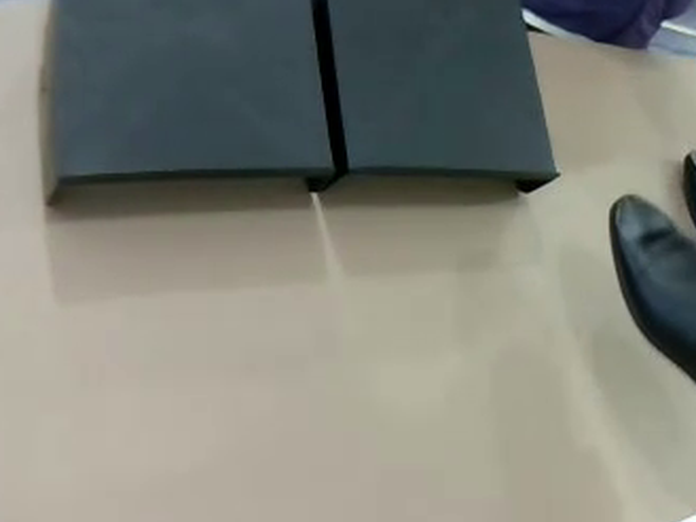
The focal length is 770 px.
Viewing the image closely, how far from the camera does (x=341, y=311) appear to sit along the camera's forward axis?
2.016 ft

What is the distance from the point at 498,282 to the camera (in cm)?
68.5

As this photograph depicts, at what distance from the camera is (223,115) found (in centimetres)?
57.8

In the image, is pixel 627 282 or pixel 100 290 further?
pixel 627 282

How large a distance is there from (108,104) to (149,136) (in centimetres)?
3.9

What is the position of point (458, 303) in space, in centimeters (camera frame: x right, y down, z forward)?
(9.5, 3.6, 65.9)

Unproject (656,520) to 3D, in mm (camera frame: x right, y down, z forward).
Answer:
(269, 229, 611)

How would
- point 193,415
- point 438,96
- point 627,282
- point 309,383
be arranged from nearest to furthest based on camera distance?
point 193,415
point 309,383
point 627,282
point 438,96

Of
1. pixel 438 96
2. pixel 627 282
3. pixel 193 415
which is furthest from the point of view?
pixel 438 96

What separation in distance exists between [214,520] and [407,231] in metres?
0.307

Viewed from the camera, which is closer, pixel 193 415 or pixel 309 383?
pixel 193 415

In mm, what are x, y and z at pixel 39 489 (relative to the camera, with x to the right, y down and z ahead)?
(-209, 143, 466)

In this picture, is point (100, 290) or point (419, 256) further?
point (419, 256)

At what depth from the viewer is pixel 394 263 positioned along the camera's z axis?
65.6cm

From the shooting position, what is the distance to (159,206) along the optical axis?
606 mm

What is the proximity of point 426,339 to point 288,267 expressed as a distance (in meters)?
0.127

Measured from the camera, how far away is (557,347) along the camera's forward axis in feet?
2.201

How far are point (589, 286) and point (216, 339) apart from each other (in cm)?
36.9

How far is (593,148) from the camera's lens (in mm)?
833

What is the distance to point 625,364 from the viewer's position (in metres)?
0.690

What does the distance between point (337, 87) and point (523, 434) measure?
326 millimetres

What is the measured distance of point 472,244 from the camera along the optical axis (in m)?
0.697

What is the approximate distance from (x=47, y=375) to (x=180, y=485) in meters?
0.121
